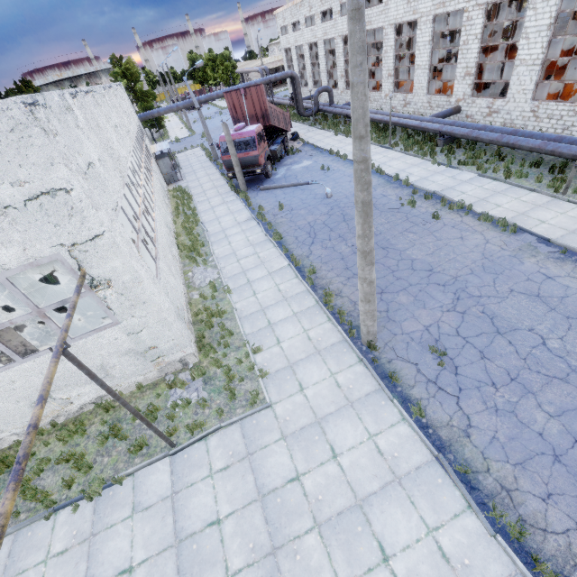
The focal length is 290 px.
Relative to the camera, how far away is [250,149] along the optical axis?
2008 cm

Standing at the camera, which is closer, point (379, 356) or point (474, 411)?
point (474, 411)

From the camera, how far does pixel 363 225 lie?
6.45 m

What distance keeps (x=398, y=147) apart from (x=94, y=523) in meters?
25.7

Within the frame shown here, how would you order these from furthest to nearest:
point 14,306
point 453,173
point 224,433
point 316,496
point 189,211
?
point 189,211, point 453,173, point 14,306, point 224,433, point 316,496

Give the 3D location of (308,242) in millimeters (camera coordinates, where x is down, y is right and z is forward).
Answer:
(-2283, 1017, 14469)

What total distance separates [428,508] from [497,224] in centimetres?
1154

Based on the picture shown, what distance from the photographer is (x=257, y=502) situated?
665cm

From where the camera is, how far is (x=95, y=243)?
6.86m

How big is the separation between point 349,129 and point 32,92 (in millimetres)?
29995

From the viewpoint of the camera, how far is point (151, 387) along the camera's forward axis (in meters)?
9.74

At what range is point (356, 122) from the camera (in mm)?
5164

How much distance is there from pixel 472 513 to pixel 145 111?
3832 cm

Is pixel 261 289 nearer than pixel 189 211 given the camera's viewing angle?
Yes

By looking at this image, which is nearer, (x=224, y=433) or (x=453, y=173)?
(x=224, y=433)

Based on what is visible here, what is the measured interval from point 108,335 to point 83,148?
5.07m

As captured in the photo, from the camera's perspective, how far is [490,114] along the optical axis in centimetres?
2056

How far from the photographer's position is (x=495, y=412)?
277 inches

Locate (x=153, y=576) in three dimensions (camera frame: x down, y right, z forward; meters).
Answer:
(6.03, -2.82, 6.04)

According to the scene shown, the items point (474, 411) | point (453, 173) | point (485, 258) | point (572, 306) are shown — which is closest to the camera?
point (474, 411)

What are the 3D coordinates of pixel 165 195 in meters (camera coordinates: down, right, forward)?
(-7.05, -9.30, 21.80)

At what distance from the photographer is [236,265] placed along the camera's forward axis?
1428cm

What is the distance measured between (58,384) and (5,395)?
1.23 meters
